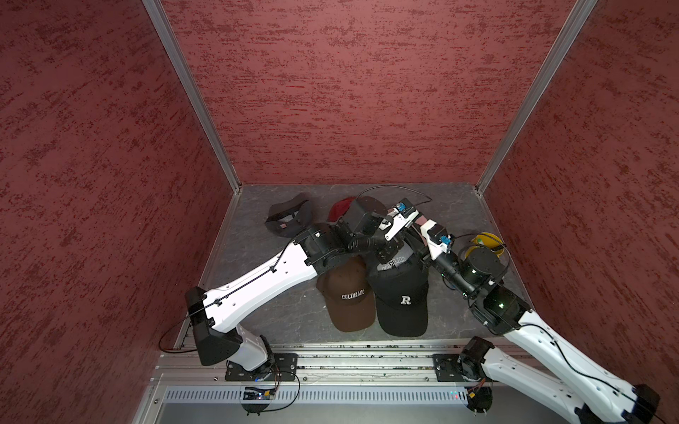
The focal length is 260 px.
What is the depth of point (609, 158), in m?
0.663
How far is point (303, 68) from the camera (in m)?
0.846
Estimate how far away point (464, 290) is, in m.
0.545
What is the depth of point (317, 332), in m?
0.822
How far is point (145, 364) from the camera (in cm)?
71.3
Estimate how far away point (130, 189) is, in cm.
65.9
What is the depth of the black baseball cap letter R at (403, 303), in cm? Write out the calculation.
Physical size ≈ 18.1 cm
Edge pixels: (377, 303), (429, 303)
Size in pixels = 429 - 377 = 52 px
Distance from the camera = focal length · physical size / size in pixels = 260 · 18.1 / 52 = 90.5 cm
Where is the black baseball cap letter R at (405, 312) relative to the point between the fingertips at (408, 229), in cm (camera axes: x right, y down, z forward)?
3.4, 29.0, 18.8
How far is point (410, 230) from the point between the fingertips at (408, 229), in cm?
2.5
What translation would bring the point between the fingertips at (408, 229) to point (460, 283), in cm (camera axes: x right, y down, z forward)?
8.6, 10.9, -11.1
